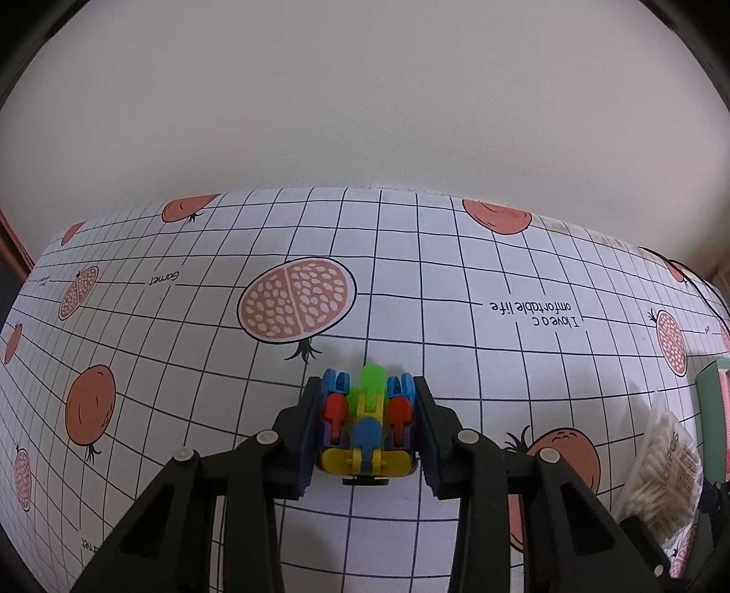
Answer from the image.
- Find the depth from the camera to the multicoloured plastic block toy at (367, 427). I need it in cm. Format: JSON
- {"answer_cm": 8.6}
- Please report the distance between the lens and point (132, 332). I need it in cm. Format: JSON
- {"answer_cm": 14.5}
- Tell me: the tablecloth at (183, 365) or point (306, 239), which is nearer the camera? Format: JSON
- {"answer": "tablecloth at (183, 365)"}
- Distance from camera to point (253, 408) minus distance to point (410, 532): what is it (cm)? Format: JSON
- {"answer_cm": 3.2}
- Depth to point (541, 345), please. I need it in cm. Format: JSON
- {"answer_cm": 14.0}
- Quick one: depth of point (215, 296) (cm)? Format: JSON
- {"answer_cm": 15.9}
